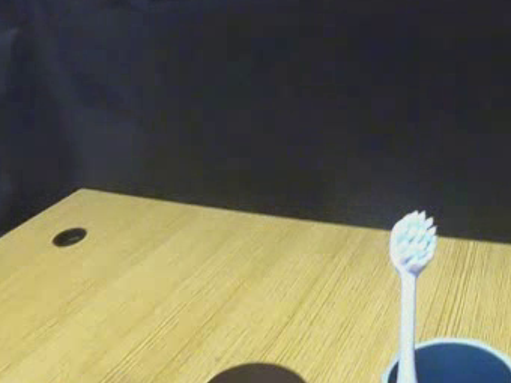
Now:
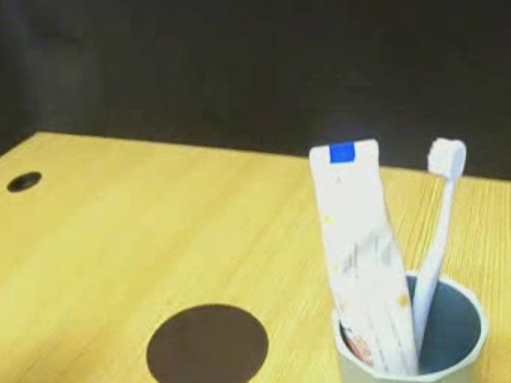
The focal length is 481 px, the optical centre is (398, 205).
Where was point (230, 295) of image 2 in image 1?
[276, 354]
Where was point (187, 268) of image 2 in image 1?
[234, 327]
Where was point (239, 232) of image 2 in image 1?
[282, 294]
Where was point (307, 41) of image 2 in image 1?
[345, 113]
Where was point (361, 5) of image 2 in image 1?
[396, 80]
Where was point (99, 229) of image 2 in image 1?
[145, 286]
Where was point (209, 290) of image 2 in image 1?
[256, 349]
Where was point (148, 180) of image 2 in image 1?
[191, 241]
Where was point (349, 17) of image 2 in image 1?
[385, 91]
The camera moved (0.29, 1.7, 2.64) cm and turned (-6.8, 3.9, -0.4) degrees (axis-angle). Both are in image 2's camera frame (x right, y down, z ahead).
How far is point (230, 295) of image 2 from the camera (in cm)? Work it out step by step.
Match in image 1: (276, 354)
Lens distortion: too large to triangulate
Depth ≈ 39.9 cm
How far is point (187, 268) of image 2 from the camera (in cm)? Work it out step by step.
Match in image 1: (234, 327)
Lens distortion: too large to triangulate
Depth ≈ 42.7 cm
